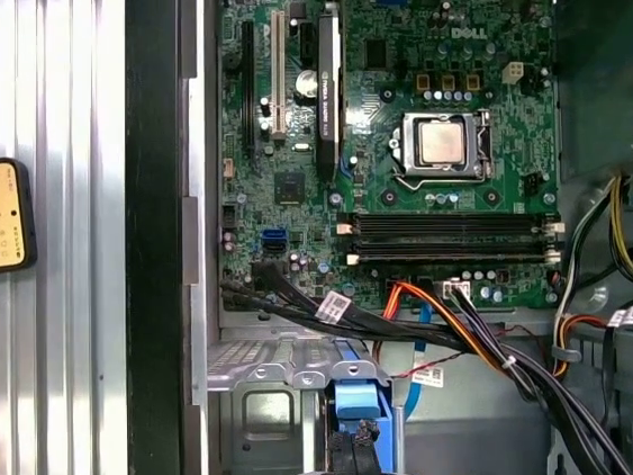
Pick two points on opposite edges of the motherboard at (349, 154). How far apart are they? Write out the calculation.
True size ≈ 24.3 cm
Opposite edges: (222, 154), (555, 154)
Apparent size = 555 - 222 = 333 px
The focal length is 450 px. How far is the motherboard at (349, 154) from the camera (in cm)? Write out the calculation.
Depth = focal length · true size / apparent size = 450 · 24.3 / 333 = 32.8 cm
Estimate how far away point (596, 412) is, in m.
0.26
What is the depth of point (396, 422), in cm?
18.4
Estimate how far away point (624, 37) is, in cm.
26.7
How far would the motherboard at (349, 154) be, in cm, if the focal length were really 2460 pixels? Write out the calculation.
Depth = focal length · true size / apparent size = 2460 · 24.3 / 333 = 179.5 cm
